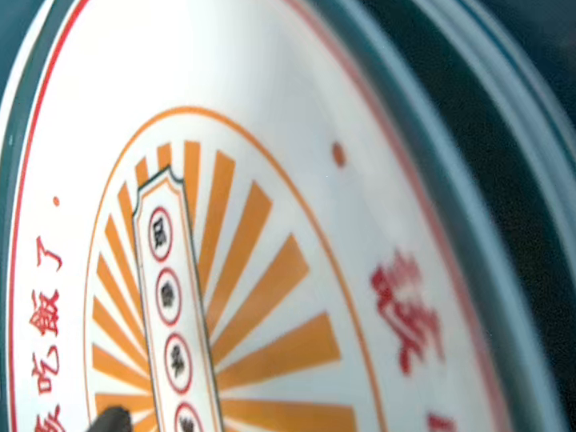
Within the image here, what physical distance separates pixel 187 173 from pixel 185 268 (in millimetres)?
19

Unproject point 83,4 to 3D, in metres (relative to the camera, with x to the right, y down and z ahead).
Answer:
(-0.050, -0.048, 0.124)

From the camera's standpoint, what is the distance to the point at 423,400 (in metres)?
0.070

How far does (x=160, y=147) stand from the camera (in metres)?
0.118

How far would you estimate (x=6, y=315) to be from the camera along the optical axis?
6.43 inches

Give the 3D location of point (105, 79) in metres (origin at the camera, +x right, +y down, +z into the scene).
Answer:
(-0.045, -0.031, 0.127)

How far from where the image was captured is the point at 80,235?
0.145 metres

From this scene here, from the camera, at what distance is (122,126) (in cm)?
12.6

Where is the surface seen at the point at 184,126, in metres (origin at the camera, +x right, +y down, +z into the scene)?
(-0.022, -0.018, 0.110)

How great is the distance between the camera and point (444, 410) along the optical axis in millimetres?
67

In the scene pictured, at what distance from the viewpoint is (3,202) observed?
0.161 metres

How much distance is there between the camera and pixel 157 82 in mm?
114

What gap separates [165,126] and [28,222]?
6.6 cm

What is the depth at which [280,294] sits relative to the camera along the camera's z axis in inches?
3.68
